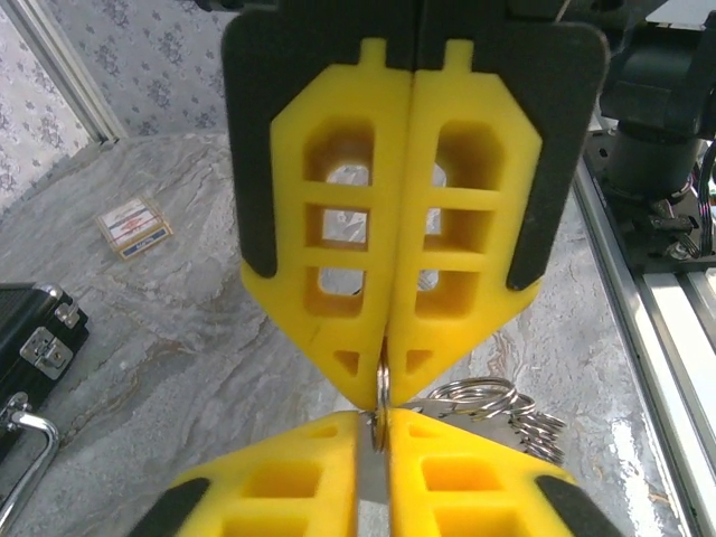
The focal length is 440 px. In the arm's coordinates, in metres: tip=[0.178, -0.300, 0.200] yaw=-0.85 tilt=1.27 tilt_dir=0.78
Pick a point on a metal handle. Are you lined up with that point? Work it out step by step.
Metal handle: pixel (16, 418)
Where the gripper would land if it went straight down: (369, 434)
Error right in the image ≈ -0.288 m
Error up in the image ≈ 0.108 m
Image right, in the arm's axes = (cos(yaw), sin(yaw)) = (cos(-0.85), sin(-0.85)) = (0.660, -0.751)
Image up, in the arm's axes = (-sin(yaw), cos(yaw)) = (0.751, 0.660)
Move = error right × image right + error up × image up = -0.288 × (0.660, -0.751) + 0.108 × (0.751, 0.660) = (-0.109, 0.288) m
Target = tip + move = (0.178, -0.300) + (-0.109, 0.288) = (0.069, -0.012) m
Distance to move = √((-0.109)² + 0.288²) = 0.308 m
Lined up (within 0.02 m)? 0.308 ≥ 0.02, so no
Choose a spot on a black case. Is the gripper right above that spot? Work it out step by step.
Black case: pixel (43, 323)
Where the gripper would land if it went straight down: (369, 434)
Error right in the image ≈ -0.288 m
Error up in the image ≈ 0.176 m
Image right, in the arm's axes = (cos(yaw), sin(yaw)) = (cos(-0.85), sin(-0.85)) = (0.660, -0.751)
Image up, in the arm's axes = (-sin(yaw), cos(yaw)) = (0.751, 0.660)
Move = error right × image right + error up × image up = -0.288 × (0.660, -0.751) + 0.176 × (0.751, 0.660) = (-0.058, 0.332) m
Target = tip + move = (0.178, -0.300) + (-0.058, 0.332) = (0.120, 0.032) m
Distance to move = √((-0.058)² + 0.332²) = 0.337 m
Lined up (within 0.02 m)? 0.337 ≥ 0.02, so no
